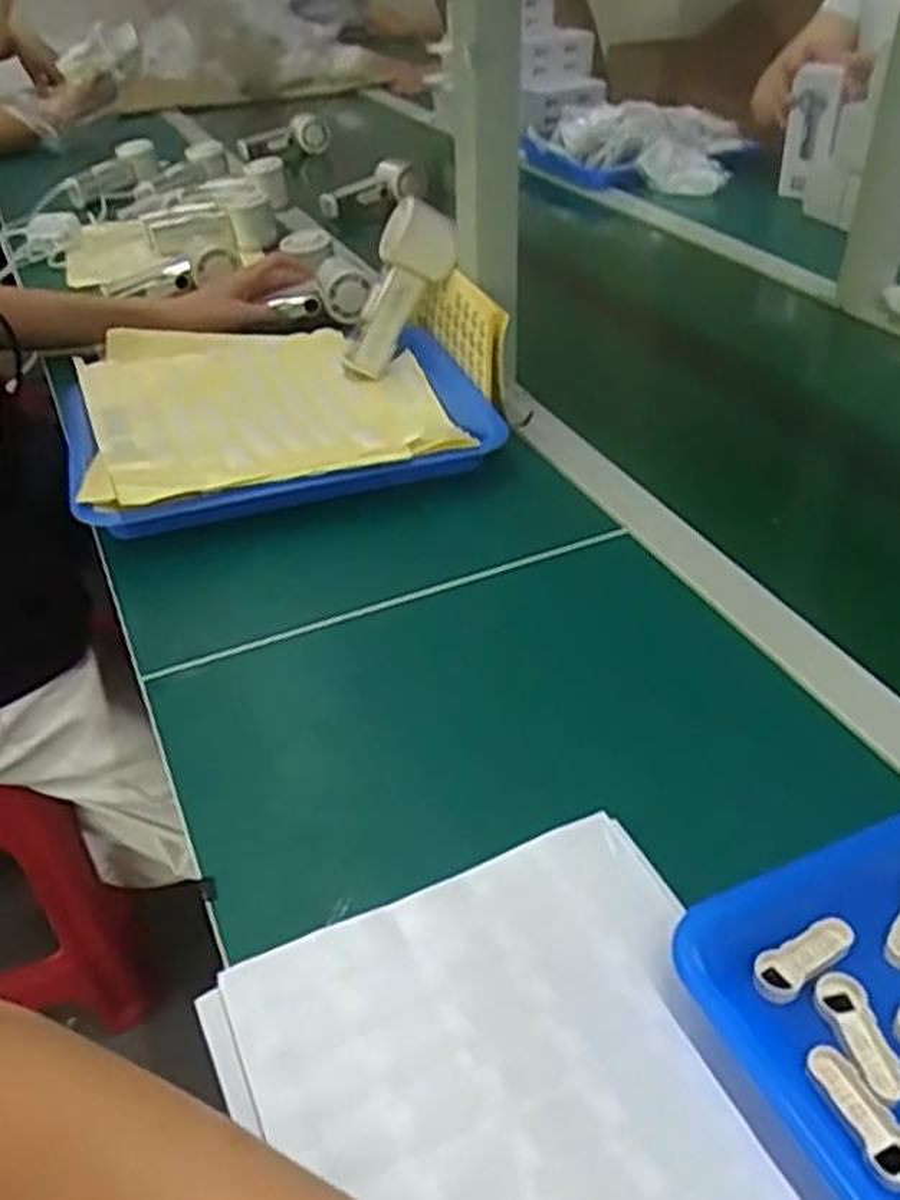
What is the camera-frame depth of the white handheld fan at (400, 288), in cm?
83.3
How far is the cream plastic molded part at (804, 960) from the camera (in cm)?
40.1
